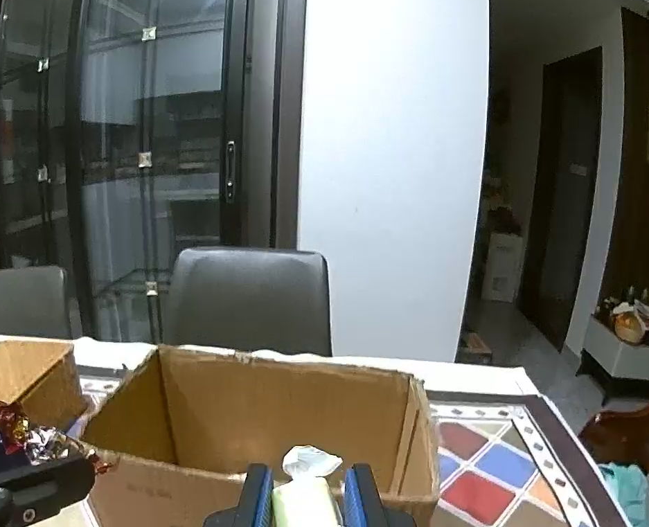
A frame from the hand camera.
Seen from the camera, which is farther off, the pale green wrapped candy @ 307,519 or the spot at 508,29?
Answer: the spot at 508,29
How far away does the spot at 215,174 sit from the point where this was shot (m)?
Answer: 1.51 m
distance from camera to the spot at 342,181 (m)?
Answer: 1.38 m
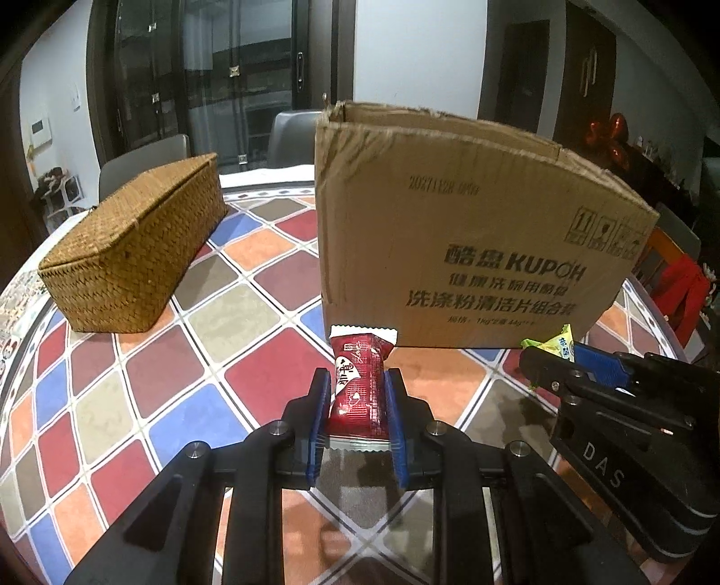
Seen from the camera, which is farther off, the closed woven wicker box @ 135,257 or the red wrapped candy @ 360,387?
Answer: the closed woven wicker box
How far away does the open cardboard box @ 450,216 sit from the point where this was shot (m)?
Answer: 0.12 m
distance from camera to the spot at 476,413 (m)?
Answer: 0.17 m
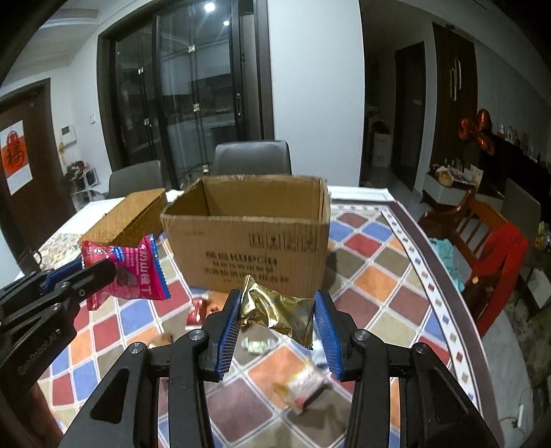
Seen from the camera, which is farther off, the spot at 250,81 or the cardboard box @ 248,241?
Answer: the spot at 250,81
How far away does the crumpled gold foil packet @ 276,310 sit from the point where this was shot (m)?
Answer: 0.11 m
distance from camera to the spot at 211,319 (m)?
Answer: 0.09 m
